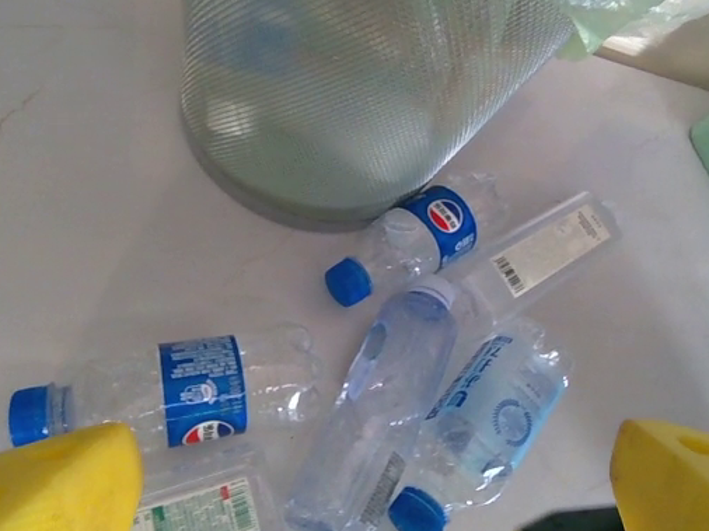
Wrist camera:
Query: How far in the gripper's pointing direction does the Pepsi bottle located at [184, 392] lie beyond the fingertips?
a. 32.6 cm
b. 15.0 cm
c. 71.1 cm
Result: b.
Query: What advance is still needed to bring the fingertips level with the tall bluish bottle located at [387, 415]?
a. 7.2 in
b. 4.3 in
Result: a.
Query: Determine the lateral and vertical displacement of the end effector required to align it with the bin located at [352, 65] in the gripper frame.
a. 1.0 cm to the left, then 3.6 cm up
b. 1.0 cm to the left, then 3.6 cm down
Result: a.
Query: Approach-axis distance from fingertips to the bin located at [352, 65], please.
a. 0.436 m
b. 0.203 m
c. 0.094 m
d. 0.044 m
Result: b.
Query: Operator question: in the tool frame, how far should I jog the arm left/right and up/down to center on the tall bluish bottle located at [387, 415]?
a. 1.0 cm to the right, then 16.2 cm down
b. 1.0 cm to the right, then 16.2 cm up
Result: a.
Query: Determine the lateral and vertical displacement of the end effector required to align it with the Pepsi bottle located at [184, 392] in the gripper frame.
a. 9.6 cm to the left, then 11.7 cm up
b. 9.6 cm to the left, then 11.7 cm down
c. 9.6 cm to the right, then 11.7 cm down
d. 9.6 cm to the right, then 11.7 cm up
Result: b.
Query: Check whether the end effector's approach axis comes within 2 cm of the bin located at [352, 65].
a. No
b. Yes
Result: a.
